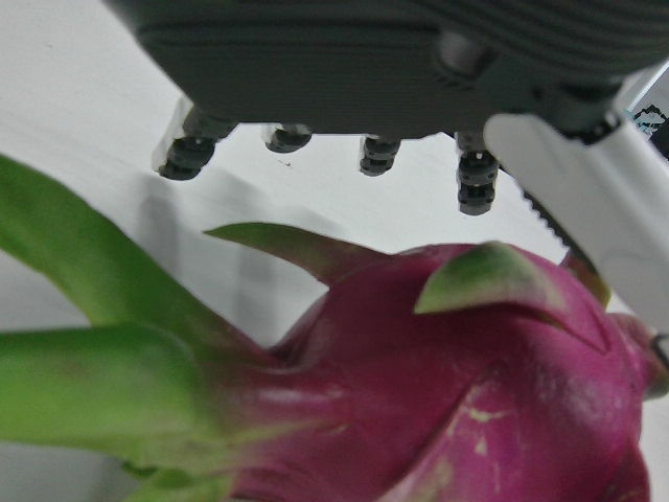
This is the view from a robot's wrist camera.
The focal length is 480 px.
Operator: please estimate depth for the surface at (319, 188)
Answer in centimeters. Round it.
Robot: Approx. 32 cm.
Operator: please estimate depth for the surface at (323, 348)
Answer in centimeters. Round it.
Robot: Approx. 13 cm.
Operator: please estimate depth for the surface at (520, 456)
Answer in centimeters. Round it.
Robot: Approx. 12 cm.
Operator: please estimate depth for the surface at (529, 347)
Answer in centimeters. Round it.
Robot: Approx. 12 cm.
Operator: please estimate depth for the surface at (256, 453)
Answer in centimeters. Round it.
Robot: Approx. 12 cm.
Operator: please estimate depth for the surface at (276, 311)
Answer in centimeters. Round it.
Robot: Approx. 22 cm.
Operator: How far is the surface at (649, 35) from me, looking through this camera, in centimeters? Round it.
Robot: Approx. 7 cm.
